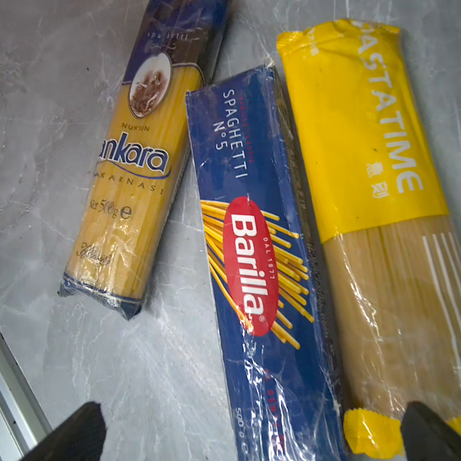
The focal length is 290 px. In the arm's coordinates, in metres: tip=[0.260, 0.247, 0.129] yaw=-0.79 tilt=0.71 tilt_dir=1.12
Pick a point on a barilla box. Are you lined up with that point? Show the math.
Barilla box: pixel (276, 345)
Where the gripper would land if lowered vertically: (290, 370)
Error right in the picture ≈ -0.007 m
Error up in the picture ≈ 0.013 m
Picture right, in the arm's axes = (cos(yaw), sin(yaw)) = (cos(-0.79), sin(-0.79)) = (0.704, -0.710)
Picture up, in the arm's axes = (-sin(yaw), cos(yaw)) = (0.710, 0.704)
Move = error right × picture right + error up × picture up = -0.007 × (0.704, -0.710) + 0.013 × (0.710, 0.704) = (0.004, 0.014) m
New position = tip + move = (0.260, 0.247) + (0.004, 0.014) = (0.264, 0.261) m
Distance to move = √(0.004² + 0.014²) = 0.015 m
Lined up (within 0.02 m)? 0.015 < 0.02, so yes
